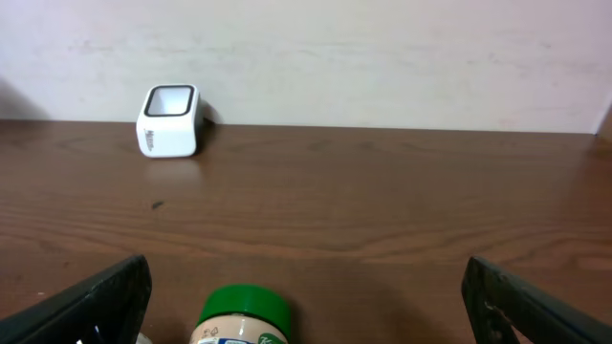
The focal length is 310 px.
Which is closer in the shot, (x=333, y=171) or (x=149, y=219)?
(x=149, y=219)

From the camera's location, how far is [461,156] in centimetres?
52.1

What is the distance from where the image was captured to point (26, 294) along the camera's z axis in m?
0.281

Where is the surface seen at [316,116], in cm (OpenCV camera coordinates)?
(2.5, -10.7, 60.8)

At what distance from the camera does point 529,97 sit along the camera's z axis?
57.2cm

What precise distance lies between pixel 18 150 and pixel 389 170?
616 millimetres

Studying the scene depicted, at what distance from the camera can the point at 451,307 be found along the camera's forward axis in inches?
10.80

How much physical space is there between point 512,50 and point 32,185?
781 mm

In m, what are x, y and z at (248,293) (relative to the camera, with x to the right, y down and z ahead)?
(-0.037, 0.083, 0.209)

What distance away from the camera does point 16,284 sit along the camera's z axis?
29.0cm

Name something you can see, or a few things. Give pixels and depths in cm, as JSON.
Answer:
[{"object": "jar", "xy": [244, 315], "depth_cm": 19.4}, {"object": "scanner", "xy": [170, 120], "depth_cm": 48.0}]

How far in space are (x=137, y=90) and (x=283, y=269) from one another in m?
0.486

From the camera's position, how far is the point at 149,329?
254mm

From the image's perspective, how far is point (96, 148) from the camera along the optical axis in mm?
530

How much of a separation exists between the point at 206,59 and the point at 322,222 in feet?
1.246

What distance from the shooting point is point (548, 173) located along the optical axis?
0.475 meters

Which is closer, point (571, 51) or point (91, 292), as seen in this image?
point (91, 292)

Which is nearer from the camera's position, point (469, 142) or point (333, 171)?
point (333, 171)
